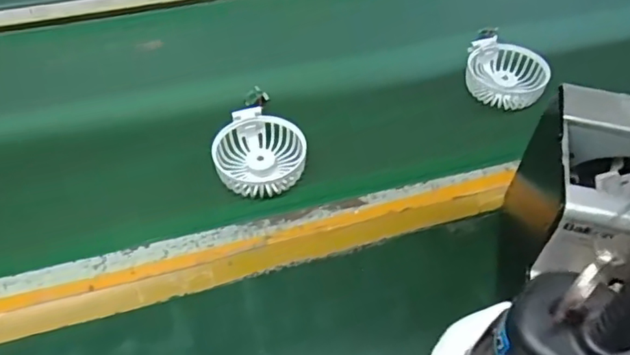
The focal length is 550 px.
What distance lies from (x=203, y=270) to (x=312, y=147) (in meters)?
0.662

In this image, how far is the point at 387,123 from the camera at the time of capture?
3.669ft

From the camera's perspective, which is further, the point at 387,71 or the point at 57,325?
the point at 387,71

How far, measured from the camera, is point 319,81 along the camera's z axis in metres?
1.063

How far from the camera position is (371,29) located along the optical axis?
1049mm

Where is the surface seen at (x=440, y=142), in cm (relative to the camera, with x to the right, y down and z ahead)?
(25.7, -7.2, 112.2)

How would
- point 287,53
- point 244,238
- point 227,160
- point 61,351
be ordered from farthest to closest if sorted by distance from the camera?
1. point 287,53
2. point 227,160
3. point 244,238
4. point 61,351

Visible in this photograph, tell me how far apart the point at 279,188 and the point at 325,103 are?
1.927 feet

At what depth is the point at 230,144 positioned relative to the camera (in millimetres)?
547

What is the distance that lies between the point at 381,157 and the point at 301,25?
320 mm

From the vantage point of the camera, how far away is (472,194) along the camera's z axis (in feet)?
1.674

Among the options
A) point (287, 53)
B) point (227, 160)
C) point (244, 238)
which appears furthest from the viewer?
point (287, 53)

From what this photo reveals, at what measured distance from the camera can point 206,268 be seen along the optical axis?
18.07 inches

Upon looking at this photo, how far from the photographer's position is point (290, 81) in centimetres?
104.4

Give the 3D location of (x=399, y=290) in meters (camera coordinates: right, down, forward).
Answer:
(0.070, 0.094, 0.453)

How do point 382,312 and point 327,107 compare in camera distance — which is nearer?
point 382,312

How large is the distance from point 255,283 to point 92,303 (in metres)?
0.131

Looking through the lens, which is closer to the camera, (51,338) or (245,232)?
(51,338)

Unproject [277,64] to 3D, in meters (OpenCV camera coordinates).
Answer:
(-0.070, -0.211, 1.025)

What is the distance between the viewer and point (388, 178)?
1166 millimetres

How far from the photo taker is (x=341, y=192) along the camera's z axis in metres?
1.156

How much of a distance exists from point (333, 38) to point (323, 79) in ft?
0.262

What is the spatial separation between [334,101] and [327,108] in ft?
0.066
